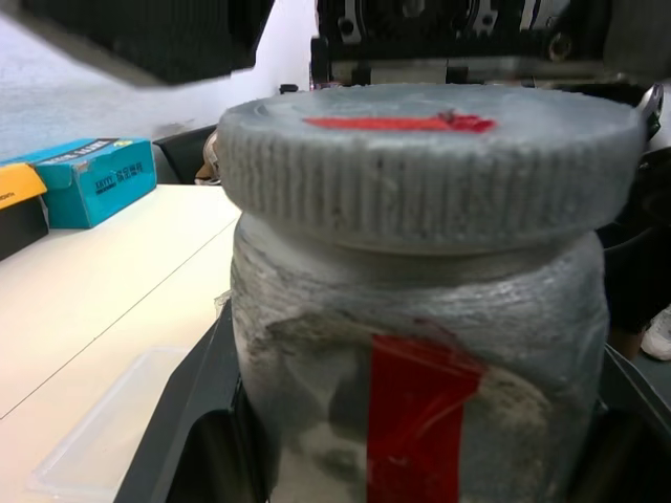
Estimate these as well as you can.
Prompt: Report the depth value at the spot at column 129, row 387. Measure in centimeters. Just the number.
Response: 32.3

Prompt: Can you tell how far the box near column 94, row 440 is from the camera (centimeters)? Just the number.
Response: 27.3

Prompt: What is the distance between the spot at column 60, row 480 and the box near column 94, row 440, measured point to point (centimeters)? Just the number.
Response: 3.0

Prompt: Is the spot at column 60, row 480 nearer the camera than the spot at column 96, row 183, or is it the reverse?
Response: spot at column 60, row 480

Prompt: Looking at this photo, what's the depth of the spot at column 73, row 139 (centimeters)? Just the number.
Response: 86.7

